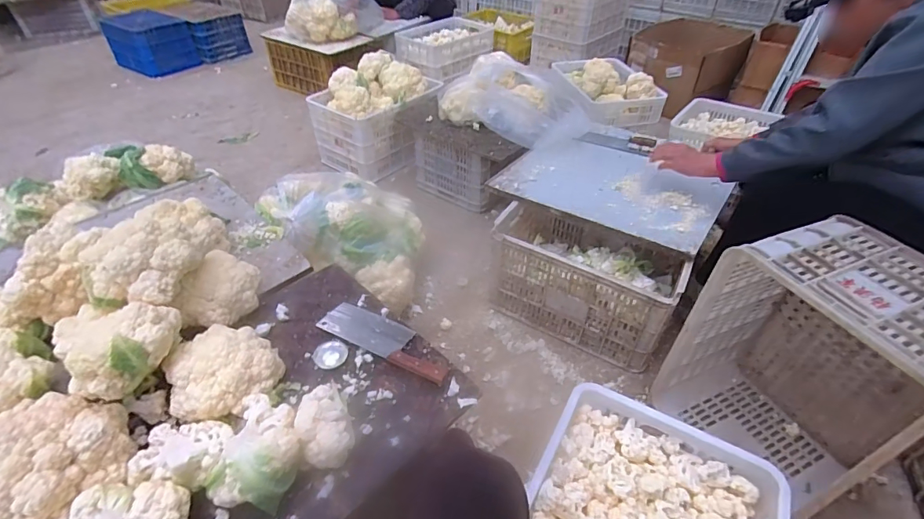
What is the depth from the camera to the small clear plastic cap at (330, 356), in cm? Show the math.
Edge pixels: (311, 355), (348, 354)
Real size parallel to the image plane ≈ 7.2 cm
Size in pixels = √((348 − 311)² + (355 − 354)²) = 37 px
Focal length ≈ 440 px
Depth = focal length × real size / size in pixels = 440 × 7.2 / 37 = 85.6 cm
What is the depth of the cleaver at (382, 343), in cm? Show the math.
Edge pixels: (328, 312), (449, 370)
Real size parallel to the image plane ≈ 27.0 cm
Size in pixels = √((449 − 328)² + (370 − 312)²) = 134 px
Depth = focal length × real size / size in pixels = 440 × 27.0 / 134 = 88.7 cm
